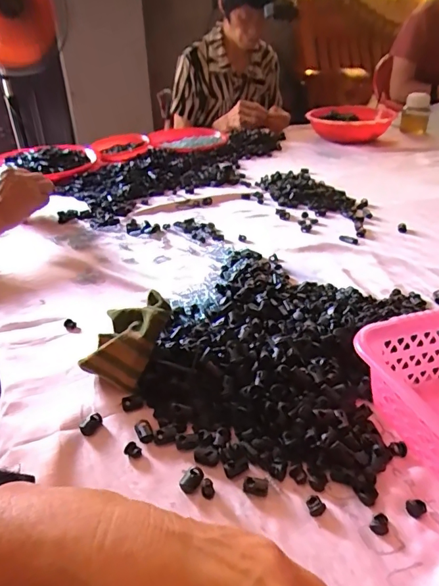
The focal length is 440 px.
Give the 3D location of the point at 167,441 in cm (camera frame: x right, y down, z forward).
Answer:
(-4.6, 13.1, 39.1)

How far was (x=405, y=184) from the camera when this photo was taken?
94.3 centimetres

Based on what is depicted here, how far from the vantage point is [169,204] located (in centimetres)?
85.9

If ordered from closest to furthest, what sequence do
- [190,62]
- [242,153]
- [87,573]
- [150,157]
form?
[87,573] → [150,157] → [242,153] → [190,62]

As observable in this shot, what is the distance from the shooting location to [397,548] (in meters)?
0.312

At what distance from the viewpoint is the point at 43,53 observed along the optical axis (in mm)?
1562

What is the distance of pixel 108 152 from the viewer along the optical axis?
1099 mm

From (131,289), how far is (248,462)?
30.5cm

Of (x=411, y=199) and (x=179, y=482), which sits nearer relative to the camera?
(x=179, y=482)

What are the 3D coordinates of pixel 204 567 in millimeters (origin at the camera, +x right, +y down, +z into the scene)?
(-7, 124, 200)

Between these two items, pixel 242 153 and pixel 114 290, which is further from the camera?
pixel 242 153

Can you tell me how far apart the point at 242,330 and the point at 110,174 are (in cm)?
63.4

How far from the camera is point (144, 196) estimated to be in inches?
35.02

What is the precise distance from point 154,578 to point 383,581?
0.185m

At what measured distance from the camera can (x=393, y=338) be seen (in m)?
0.404

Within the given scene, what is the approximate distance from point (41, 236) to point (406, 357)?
0.597 meters

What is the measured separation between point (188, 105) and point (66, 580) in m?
1.420

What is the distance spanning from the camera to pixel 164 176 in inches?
38.07

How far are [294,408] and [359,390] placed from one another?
88mm

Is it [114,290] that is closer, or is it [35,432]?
[35,432]

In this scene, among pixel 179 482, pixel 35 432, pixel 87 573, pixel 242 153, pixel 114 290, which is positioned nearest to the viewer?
pixel 87 573

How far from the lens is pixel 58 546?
0.635 ft

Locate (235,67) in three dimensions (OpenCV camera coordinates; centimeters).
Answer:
(5.1, -71.8, 141.3)
